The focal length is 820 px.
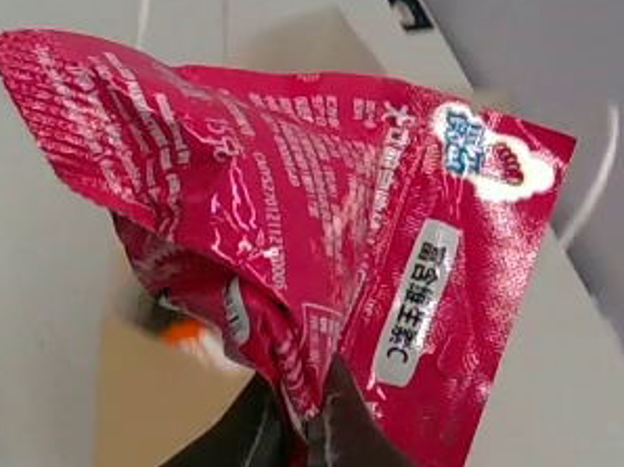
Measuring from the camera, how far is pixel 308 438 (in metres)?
0.101

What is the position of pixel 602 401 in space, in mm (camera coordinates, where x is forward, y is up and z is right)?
(637, -133, 231)

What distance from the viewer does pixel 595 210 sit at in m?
0.685

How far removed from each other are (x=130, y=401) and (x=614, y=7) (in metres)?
0.484

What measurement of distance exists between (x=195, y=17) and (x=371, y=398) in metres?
0.660

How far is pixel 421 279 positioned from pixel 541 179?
3.1 cm

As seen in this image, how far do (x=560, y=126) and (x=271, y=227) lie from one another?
636 millimetres

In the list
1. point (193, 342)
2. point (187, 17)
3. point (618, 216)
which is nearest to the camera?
point (193, 342)

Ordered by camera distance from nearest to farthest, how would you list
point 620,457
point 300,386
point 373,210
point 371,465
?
1. point 371,465
2. point 300,386
3. point 373,210
4. point 620,457

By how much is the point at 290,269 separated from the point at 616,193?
60.2cm

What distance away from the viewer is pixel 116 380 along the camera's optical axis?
1.093ft

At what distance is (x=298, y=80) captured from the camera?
0.138 meters

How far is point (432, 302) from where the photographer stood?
0.148m

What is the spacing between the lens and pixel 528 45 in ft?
2.363

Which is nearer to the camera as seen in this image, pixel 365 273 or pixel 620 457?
pixel 365 273

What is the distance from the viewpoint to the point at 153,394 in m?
0.328

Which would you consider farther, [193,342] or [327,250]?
[193,342]

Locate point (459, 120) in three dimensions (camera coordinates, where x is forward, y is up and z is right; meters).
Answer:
(0.149, 0.020, 0.027)

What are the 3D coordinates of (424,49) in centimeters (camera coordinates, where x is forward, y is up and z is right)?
(80.5, 17.8, 11.0)

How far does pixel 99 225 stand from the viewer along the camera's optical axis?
2.028ft

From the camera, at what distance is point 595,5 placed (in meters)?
0.642

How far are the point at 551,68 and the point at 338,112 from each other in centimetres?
60.9

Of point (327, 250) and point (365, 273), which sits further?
point (365, 273)
